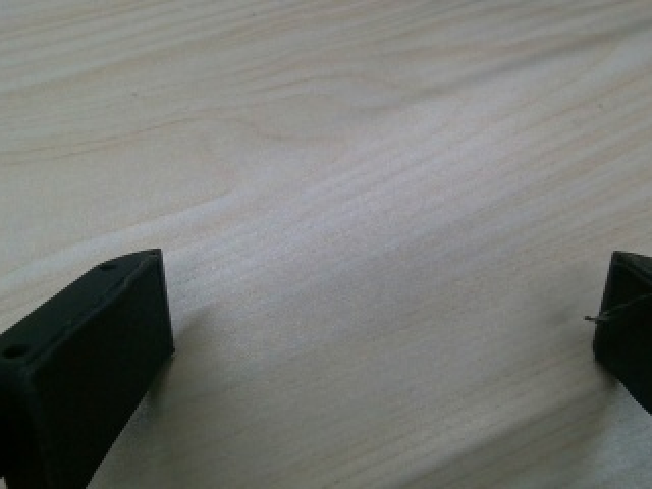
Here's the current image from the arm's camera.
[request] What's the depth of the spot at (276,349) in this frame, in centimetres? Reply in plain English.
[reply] Along the camera's viewing axis, the spot at (276,349) is 10.3 centimetres out.
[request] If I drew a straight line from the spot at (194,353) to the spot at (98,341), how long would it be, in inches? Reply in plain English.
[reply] As the crow flies, the spot at (194,353) to the spot at (98,341) is 1.5 inches.
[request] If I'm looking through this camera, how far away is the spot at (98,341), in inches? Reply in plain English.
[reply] The distance from the camera to the spot at (98,341) is 2.7 inches.
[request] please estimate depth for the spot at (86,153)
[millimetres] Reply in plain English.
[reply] The spot at (86,153) sits 129 millimetres from the camera.
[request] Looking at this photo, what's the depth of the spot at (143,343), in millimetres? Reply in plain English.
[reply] The camera sees the spot at (143,343) at a depth of 80 millimetres.
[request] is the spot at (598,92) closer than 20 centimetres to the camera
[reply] Yep.
